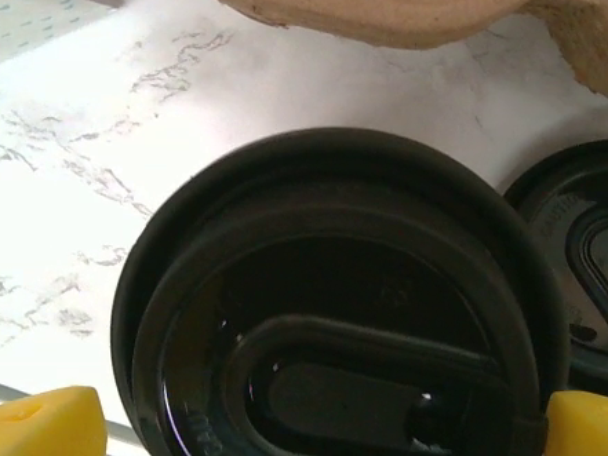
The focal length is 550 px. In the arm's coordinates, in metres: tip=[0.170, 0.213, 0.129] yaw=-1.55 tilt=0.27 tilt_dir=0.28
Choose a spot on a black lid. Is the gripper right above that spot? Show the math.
Black lid: at (335, 327)
Going straight down, the gripper lands at: (324, 407)
Gap right in the picture: about 0.002 m
Gap up in the picture: about 0.016 m
Picture right, in the arm's axes = (cos(yaw), sin(yaw)) = (cos(-1.55), sin(-1.55)) = (0.021, -1.000)
Picture up, in the arm's axes = (-sin(yaw), cos(yaw)) = (1.000, 0.021)
Move = gap right * picture right + gap up * picture up = 0.002 * (0.021, -1.000) + 0.016 * (1.000, 0.021) = (0.016, -0.002) m
Goal = tip + move = (0.170, 0.213) + (0.016, -0.002) = (0.186, 0.211) m
Length of the move = sqrt(0.016^2 + (-0.002)^2) = 0.016 m
Lined up (within 0.02 m)? 0.016 < 0.02, so yes
